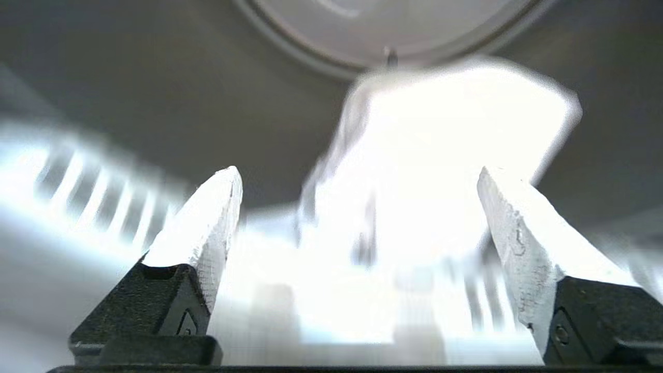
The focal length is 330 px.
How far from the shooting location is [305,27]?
0.649 metres

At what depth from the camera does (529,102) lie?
9.99 inches

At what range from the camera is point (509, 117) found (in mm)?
256

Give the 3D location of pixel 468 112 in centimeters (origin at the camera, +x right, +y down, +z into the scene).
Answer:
(10.5, -5.8, 26.3)

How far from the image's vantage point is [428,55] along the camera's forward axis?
0.618 m

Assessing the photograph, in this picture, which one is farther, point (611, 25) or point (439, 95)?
point (611, 25)

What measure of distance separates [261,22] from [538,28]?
0.487 m

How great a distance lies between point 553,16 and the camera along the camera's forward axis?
55.8cm

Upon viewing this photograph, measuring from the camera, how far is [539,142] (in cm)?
24.9

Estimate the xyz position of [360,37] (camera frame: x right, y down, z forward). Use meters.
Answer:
(0.051, -0.286, 0.650)

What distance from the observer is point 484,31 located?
0.599m

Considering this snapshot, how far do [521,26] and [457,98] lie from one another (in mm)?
439

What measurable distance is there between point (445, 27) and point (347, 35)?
0.179 metres

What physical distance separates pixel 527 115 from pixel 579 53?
17.49 inches

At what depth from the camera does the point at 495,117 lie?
258 mm
